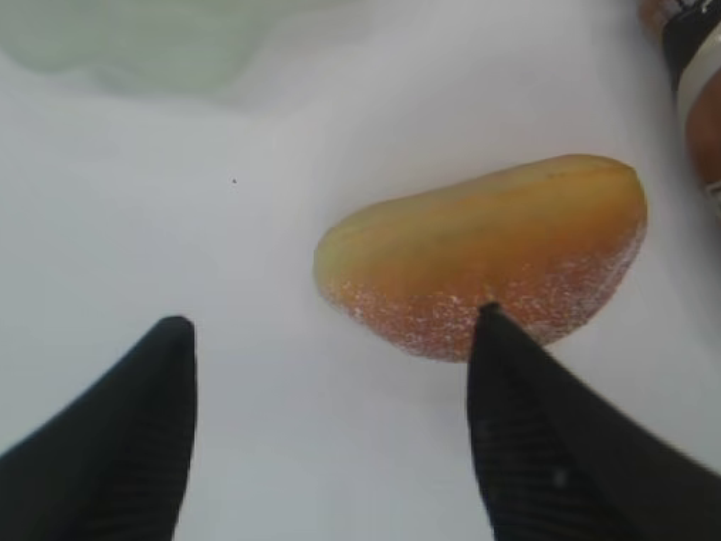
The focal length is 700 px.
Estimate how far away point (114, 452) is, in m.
0.079
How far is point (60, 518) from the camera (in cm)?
6.4
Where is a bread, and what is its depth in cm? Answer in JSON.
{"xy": [540, 239], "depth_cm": 21.9}
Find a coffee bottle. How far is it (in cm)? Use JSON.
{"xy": [704, 9], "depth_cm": 23.1}
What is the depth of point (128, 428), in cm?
8.5
